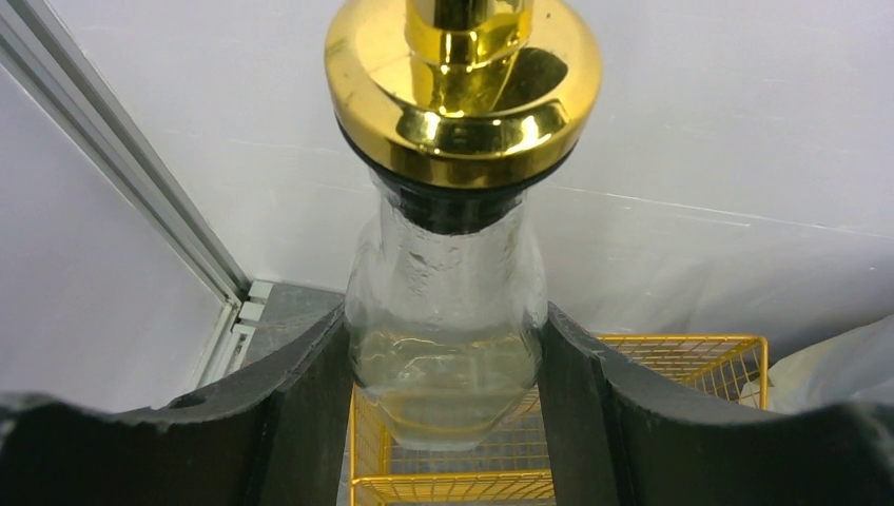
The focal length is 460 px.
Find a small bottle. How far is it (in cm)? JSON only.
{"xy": [445, 305], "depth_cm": 10.9}
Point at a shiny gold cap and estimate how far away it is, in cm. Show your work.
Pixel: (464, 76)
Opposite edges: (332, 94), (596, 94)
Apparent size = 596 - 332 = 264 px
Physical size: about 4.2 cm
Distance = focal length * physical size / apparent size = 460 * 4.2 / 264 = 7.3 cm
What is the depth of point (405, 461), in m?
0.44
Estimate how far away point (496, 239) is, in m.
0.09
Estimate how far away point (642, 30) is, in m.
0.23
